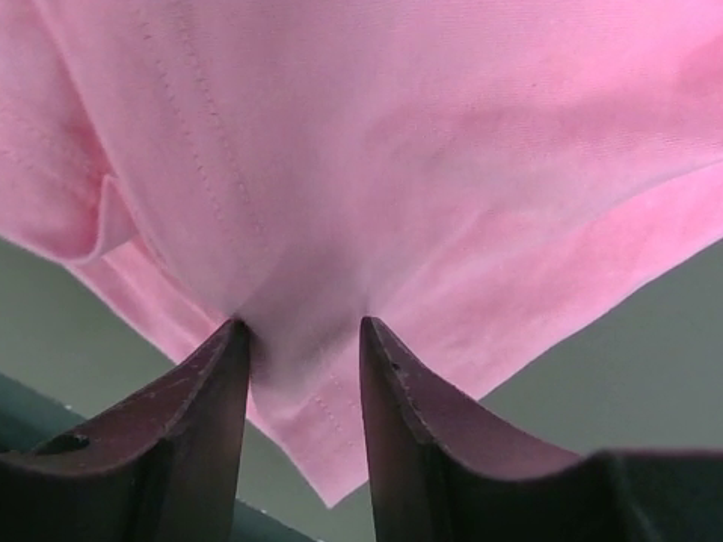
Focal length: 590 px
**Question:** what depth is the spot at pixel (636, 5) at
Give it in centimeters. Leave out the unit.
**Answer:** 13.5

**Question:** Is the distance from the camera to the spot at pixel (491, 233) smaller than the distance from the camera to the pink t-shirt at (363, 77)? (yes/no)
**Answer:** No.

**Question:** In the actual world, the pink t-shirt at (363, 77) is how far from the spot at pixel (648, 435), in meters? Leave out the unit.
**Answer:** 0.188

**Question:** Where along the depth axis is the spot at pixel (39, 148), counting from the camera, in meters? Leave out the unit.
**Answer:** 0.107

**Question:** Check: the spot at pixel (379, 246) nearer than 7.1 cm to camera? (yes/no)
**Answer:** No.

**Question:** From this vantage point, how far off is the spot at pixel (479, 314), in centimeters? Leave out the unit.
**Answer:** 16.9

